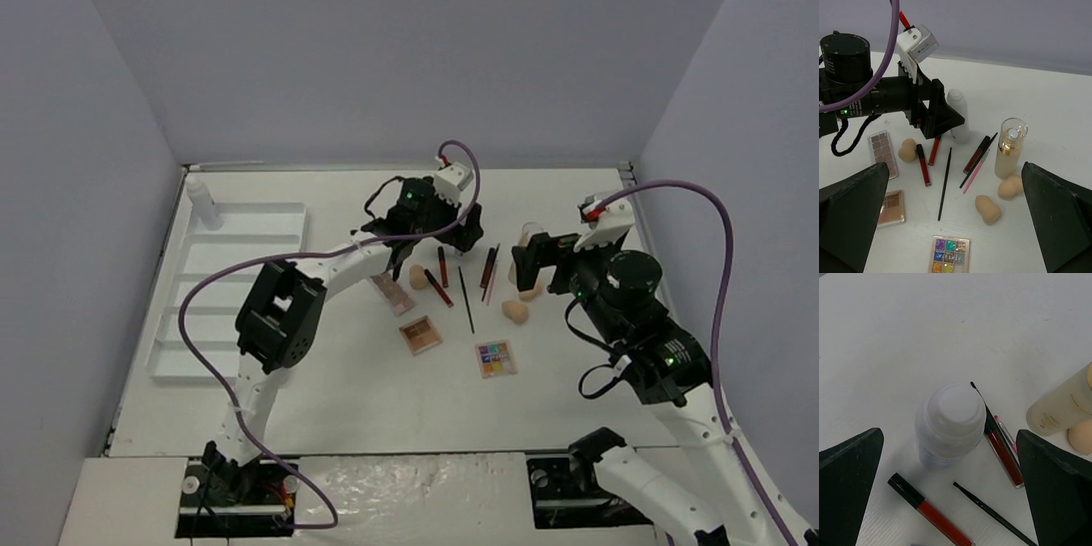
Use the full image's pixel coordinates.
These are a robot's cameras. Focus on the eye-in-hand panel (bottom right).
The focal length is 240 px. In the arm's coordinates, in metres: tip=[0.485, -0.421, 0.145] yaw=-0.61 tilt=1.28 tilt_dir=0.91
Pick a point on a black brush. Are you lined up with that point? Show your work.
Black brush: pixel (994, 514)
Spot straight below the gripper: (949, 434)
Error right in the picture ≈ 0.064 m
Error up in the picture ≈ -0.051 m
Picture right, in the arm's axes = (cos(yaw), sin(yaw)) = (cos(-0.61), sin(-0.61)) = (0.820, -0.573)
Picture up, in the arm's axes = (-sin(yaw), cos(yaw)) = (0.573, 0.820)
Move = error right × picture right + error up × picture up = 0.064 × (0.820, -0.573) + (-0.051) × (0.573, 0.820) = (0.023, -0.078) m
Goal = tip + move = (0.485, -0.421) + (0.023, -0.078) = (0.508, -0.499) m
Length of the move = √(0.023² + (-0.078)²) = 0.081 m
Lined up (within 0.02 m)? 0.081 ≥ 0.02, so no
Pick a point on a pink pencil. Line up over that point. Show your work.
Pink pencil: pixel (1008, 434)
Spot straight below the gripper: (949, 434)
Error right in the picture ≈ 0.083 m
Error up in the picture ≈ 0.033 m
Picture right, in the arm's axes = (cos(yaw), sin(yaw)) = (cos(-0.61), sin(-0.61)) = (0.820, -0.573)
Picture up, in the arm's axes = (-sin(yaw), cos(yaw)) = (0.573, 0.820)
Move = error right × picture right + error up × picture up = 0.083 × (0.820, -0.573) + 0.033 × (0.573, 0.820) = (0.087, -0.020) m
Goal = tip + move = (0.485, -0.421) + (0.087, -0.020) = (0.572, -0.441) m
Length of the move = √(0.087² + (-0.020)²) = 0.089 m
Already lined up (within 0.02 m)? 0.089 ≥ 0.02, so no
